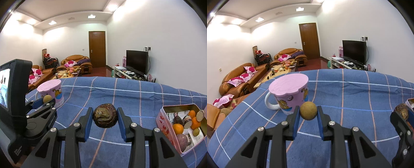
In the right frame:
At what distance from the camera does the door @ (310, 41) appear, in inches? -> 142.8 in.
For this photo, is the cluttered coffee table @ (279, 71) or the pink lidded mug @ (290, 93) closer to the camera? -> The pink lidded mug.
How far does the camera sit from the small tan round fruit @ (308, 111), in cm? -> 10.2 cm.
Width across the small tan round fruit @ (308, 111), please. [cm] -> 2.4 cm.
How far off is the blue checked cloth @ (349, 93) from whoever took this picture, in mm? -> 221 mm.
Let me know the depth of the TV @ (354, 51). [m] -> 1.326 m.
